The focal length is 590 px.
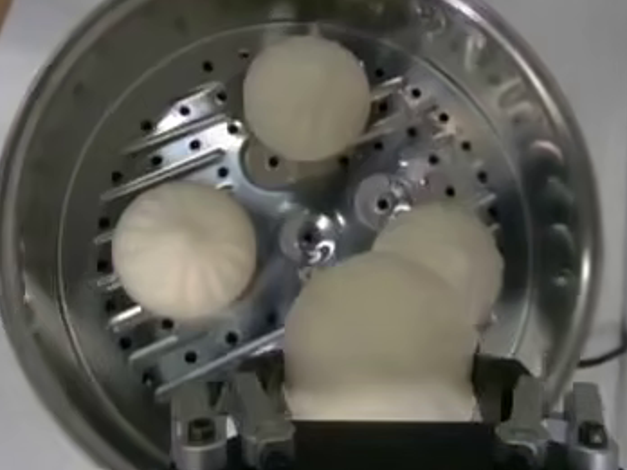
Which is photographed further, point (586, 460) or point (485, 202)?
point (485, 202)

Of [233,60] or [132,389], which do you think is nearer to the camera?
[132,389]

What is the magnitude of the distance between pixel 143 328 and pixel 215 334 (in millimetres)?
40

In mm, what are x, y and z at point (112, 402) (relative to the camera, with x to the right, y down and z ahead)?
(-105, 88, 317)

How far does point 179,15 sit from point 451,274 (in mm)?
213

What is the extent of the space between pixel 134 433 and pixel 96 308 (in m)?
0.072

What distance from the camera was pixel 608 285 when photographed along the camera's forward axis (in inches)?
20.41

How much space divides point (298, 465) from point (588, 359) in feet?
1.416

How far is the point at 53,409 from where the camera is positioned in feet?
0.842

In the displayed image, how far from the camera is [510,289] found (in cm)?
35.1

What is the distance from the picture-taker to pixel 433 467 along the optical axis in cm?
14.4

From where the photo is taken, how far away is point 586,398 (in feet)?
0.533

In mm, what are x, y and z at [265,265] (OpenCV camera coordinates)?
(-28, 18, 352)

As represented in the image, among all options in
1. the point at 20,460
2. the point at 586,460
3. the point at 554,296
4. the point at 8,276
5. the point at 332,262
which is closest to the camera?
the point at 586,460

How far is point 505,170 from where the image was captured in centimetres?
36.2

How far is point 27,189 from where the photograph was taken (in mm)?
297

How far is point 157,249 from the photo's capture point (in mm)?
309

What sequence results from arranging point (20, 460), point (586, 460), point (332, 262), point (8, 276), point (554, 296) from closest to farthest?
point (586, 460), point (8, 276), point (554, 296), point (332, 262), point (20, 460)

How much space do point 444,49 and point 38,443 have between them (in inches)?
15.91

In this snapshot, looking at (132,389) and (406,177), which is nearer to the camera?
(132,389)

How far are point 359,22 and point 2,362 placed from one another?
36.7 centimetres

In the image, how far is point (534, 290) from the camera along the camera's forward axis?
34.0 cm

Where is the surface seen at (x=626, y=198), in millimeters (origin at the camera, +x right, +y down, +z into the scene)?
(295, -34, 537)
